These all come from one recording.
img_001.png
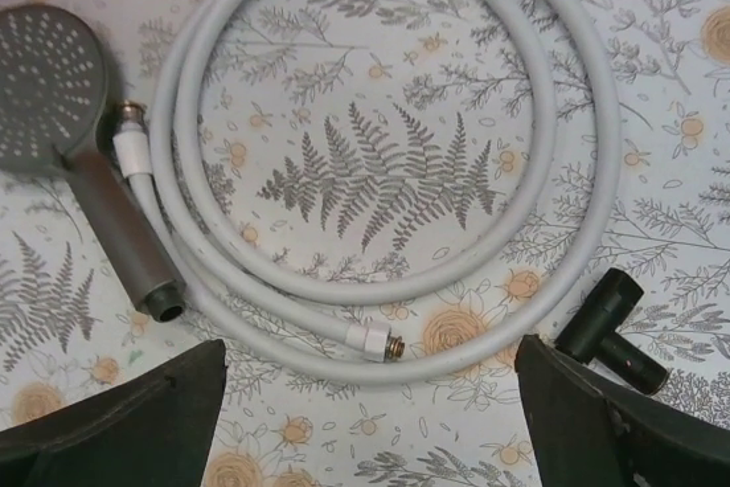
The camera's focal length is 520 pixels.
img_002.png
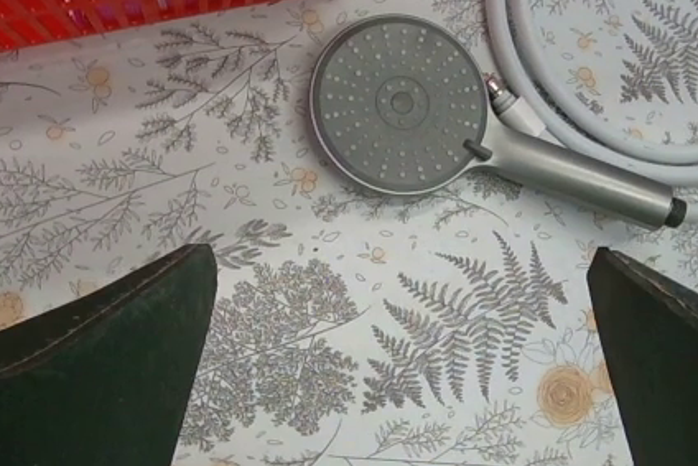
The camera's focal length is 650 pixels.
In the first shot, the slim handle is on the left.
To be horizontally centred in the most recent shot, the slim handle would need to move left.
